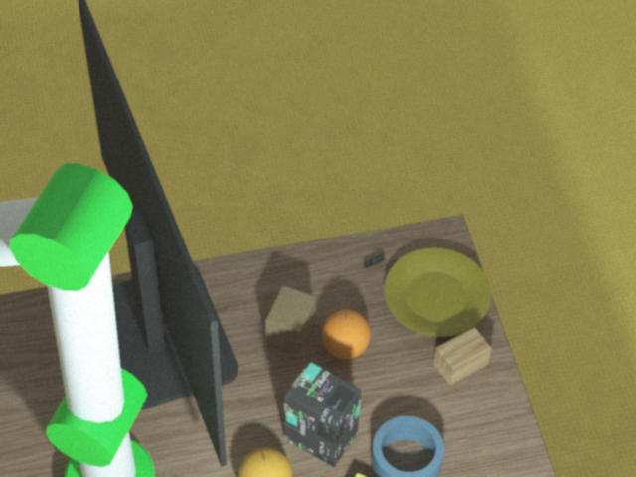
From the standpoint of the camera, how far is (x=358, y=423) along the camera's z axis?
2.12m

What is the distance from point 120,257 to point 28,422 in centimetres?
107.0

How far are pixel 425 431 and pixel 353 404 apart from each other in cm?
12.4

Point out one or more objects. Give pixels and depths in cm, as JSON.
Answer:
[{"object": "plate", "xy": [437, 292], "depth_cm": 228.6}]

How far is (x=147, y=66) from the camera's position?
3517mm

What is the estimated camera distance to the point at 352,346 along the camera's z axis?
2.17m

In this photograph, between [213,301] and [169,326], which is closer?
[169,326]

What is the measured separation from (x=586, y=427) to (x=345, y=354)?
95.0cm

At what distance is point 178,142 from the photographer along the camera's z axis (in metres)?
3.38

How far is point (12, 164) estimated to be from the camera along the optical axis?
3337 mm

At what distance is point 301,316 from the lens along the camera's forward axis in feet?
7.18

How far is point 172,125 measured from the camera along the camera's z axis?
341.1 cm

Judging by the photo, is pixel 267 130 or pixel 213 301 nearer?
pixel 213 301

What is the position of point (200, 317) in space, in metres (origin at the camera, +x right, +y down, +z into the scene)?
(-0.139, 0.093, 1.785)

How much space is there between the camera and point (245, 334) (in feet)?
7.35

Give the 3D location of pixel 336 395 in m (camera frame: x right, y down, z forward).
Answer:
(0.025, 0.211, 2.037)

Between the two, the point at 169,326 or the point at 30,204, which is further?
the point at 169,326

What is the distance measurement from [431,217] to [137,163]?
1425 millimetres
